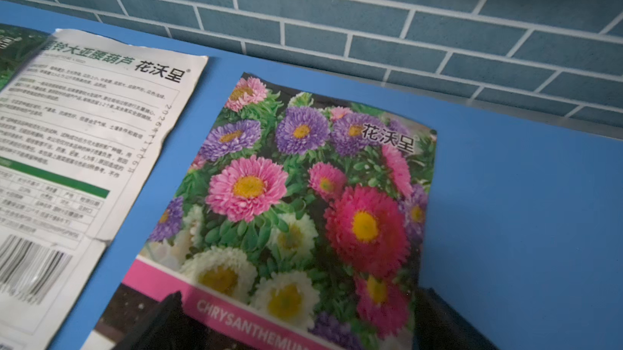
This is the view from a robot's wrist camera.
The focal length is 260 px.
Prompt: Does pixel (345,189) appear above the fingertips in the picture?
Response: yes

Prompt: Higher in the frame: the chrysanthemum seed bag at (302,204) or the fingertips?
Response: the chrysanthemum seed bag at (302,204)

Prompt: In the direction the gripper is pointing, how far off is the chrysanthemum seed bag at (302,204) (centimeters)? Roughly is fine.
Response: 3 cm

